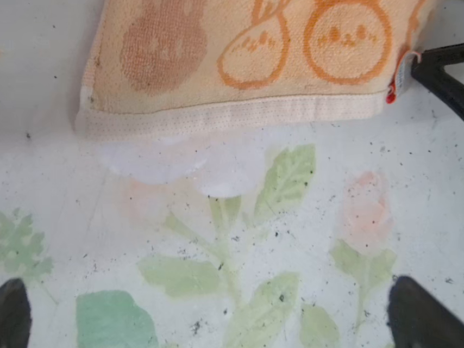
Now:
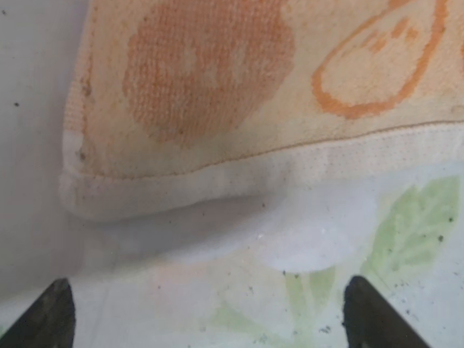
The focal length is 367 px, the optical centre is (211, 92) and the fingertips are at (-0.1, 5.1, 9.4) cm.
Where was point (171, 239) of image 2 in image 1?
[139, 167]
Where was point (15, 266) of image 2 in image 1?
[44, 176]
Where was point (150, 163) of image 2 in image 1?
[130, 104]
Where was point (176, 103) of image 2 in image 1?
[147, 67]
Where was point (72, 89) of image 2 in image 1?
[88, 64]
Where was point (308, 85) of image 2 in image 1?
[215, 67]
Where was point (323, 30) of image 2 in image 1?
[220, 33]
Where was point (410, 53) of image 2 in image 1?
[273, 53]
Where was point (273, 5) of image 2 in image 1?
[195, 18]
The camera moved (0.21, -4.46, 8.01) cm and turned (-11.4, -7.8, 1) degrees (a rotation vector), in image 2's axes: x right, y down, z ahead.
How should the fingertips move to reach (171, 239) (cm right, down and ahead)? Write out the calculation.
Match in image 1: (139, 167)
Lens distortion: small
With the camera's turn undone = (139, 167) rotated by (11.4, 7.8, -1) degrees = (192, 93)
Shift in y = 93 - 239 = -146 px
Pixels from centre = 93 - 92 = 1 px
Depth = (focal length * move down - pixels from centre * move ahead) / shift = (367 * (-4.46) - 1 * 8.01) / (-146) = (-1636.82 - 8.01) / (-146) = -1644.83 / (-146) = 11.3 cm
Right of the camera: about -1.2 cm
Down from the camera: about 4.2 cm
Offset = (right, down, depth) - fingertips = (-1.2, 4.2, 11.3) - (-0.1, 5.1, 9.4) = (-1.1, -0.9, 1.9) cm
Between the fingers? no
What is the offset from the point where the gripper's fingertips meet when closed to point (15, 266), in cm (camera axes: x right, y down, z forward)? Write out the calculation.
Match in image 1: (44, 176)
Lens distortion: small
With the camera's turn undone = (44, 176) rotated by (11.4, 7.8, -1) degrees = (105, 101)
Shift in y = 101 - 266 = -165 px
Pixels from centre = 101 - 92 = 9 px
Depth = (focal length * move down - pixels from centre * move ahead) / shift = (367 * (-4.46) - 9 * 8.01) / (-165) = (-1636.82 - 72.09) / (-165) = -1708.91 / (-165) = 10.4 cm
Right of the camera: about -5.6 cm
Down from the camera: about 4.6 cm
Offset = (right, down, depth) - fingertips = (-5.6, 4.6, 10.4) - (-0.1, 5.1, 9.4) = (-5.5, -0.5, 1.0) cm
Between the fingers? no
